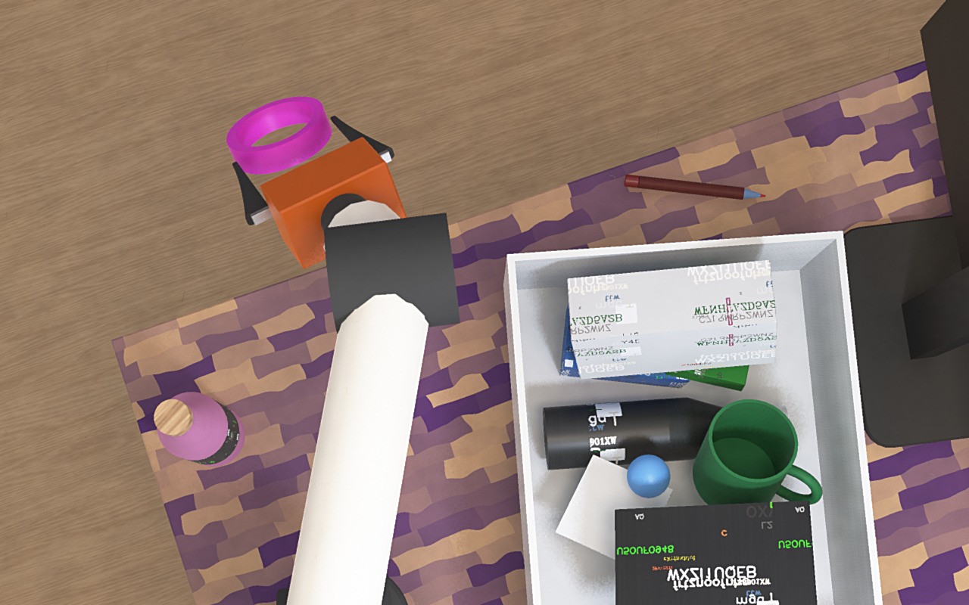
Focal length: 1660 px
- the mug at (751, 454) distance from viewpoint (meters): 1.56
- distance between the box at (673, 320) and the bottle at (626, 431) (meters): 0.17
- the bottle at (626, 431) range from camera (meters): 1.55
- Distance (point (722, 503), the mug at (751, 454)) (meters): 0.07
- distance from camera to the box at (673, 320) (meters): 1.43
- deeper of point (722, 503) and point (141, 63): point (141, 63)
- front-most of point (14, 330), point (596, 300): point (596, 300)
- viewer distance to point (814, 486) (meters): 1.47
